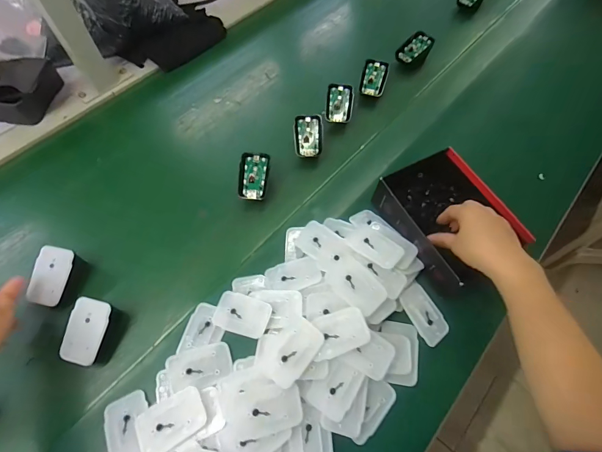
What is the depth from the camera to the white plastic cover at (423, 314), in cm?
42.0
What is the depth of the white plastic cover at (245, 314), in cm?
41.1
